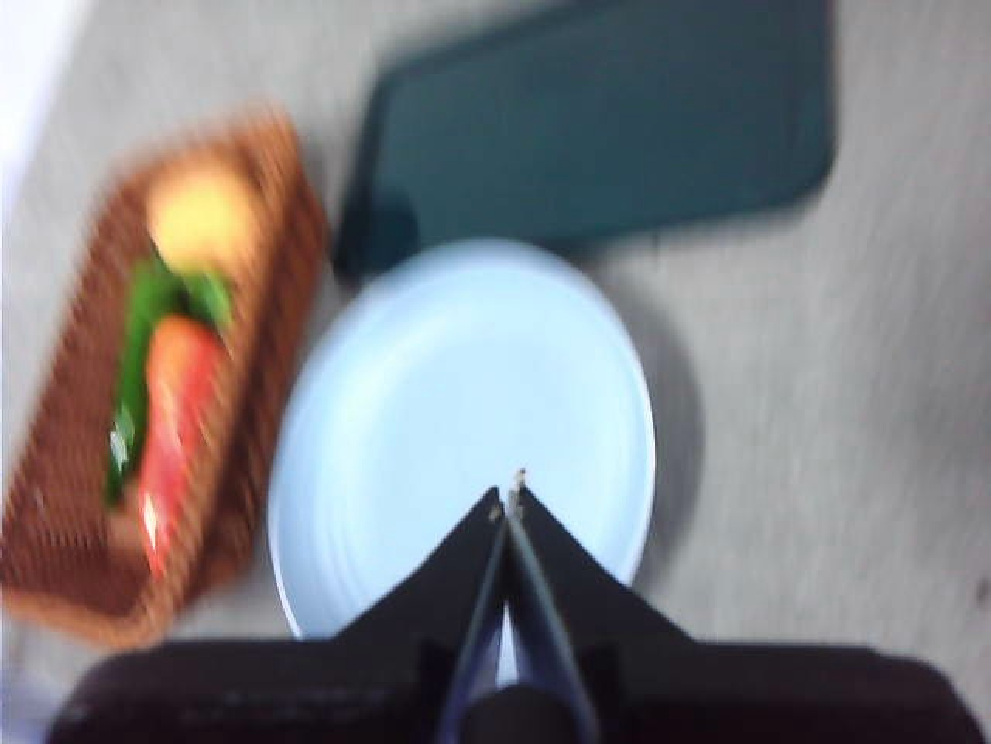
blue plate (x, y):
(466,419)
